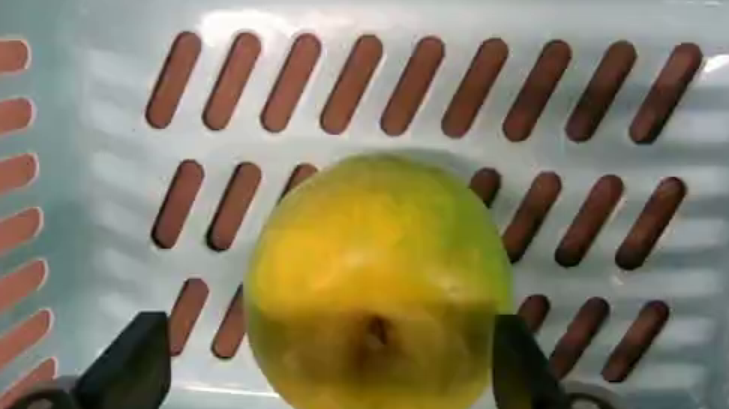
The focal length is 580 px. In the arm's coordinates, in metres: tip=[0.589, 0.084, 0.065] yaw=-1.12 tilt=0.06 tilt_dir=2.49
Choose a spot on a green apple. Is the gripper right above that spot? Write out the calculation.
Green apple: at (378, 295)
Where the gripper would land: (334, 325)
Gap right in the image ≈ 0.013 m
Gap up in the image ≈ 0.010 m
Image right, in the arm's axes = (cos(yaw), sin(yaw)) = (cos(-1.12), sin(-1.12)) = (0.436, -0.900)
Image up, in the arm's axes = (-sin(yaw), cos(yaw)) = (0.900, 0.436)
Move = gap right × image right + gap up × image up = 0.013 × (0.436, -0.900) + 0.010 × (0.900, 0.436) = (0.015, -0.007) m
Target = tip + move = (0.589, 0.084) + (0.015, -0.007) = (0.604, 0.077) m
Distance to move = √(0.015² + (-0.007)²) = 0.017 m
Lined up (within 0.02 m)? 0.017 < 0.02, so yes
